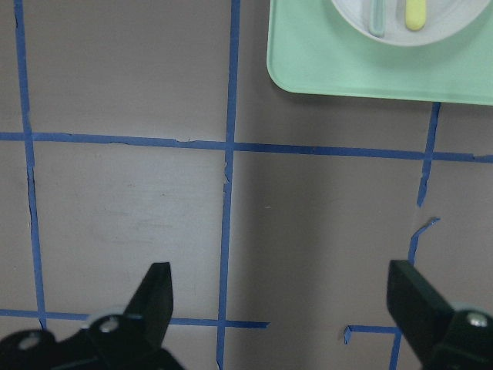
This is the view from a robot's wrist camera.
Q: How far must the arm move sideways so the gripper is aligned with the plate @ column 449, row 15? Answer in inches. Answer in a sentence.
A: The lateral shift required before the jaws line up with the plate @ column 449, row 15 is 7.8 in to the right.
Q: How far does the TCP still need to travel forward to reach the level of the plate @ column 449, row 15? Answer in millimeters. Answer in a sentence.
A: Ignoring sideways offset, the plate @ column 449, row 15 is ahead of the fingertips along the approach axis by 277 mm.
